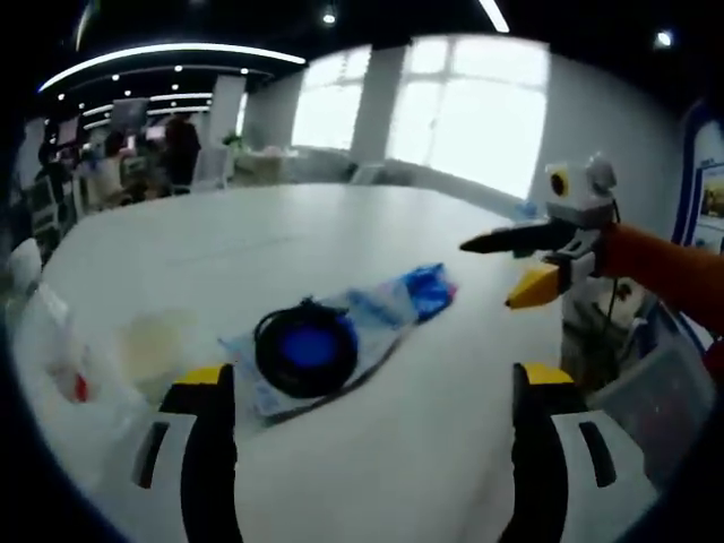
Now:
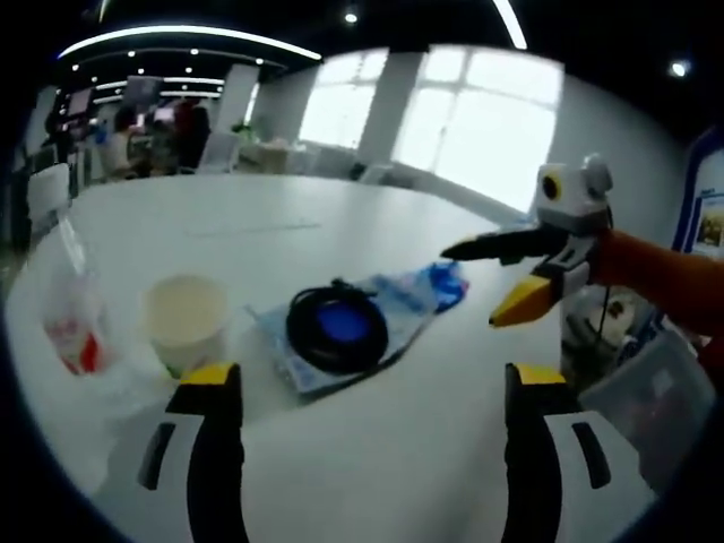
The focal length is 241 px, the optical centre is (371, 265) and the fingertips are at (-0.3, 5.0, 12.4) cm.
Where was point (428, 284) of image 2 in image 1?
[406, 294]
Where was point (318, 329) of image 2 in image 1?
[283, 353]
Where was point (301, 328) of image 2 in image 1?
[267, 353]
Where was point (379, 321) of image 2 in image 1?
[348, 340]
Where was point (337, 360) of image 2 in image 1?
[300, 385]
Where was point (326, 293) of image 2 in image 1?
[293, 315]
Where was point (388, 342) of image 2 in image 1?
[357, 362]
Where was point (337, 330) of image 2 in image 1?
[302, 354]
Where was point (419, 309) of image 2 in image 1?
[394, 322]
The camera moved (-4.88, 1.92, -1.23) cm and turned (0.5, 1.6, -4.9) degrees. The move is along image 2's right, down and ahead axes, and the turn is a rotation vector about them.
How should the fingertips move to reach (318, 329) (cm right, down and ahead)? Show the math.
Match in image 1: (283, 353)
Lens distortion: too large to triangulate
Depth by eye ≈ 22.7 cm
Right of the camera ≈ -5.3 cm
Down from the camera ≈ 6.3 cm
From the fingertips = (right, down, depth) − fingertips = (-5.3, 6.3, 22.7) − (-0.3, 5.0, 12.4) = (-5.0, 1.3, 10.3) cm
Would closing now pinch that exact spot? no
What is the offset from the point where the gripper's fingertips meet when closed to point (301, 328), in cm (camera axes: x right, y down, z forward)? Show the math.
Match in image 1: (267, 353)
Lens distortion: too large to triangulate
Depth by eye ≈ 22.3 cm
Right of the camera ≈ -6.9 cm
Down from the camera ≈ 6.2 cm
From the fingertips = (right, down, depth) − fingertips = (-6.9, 6.2, 22.3) − (-0.3, 5.0, 12.4) = (-6.6, 1.2, 9.9) cm
Would closing now pinch that exact spot? no
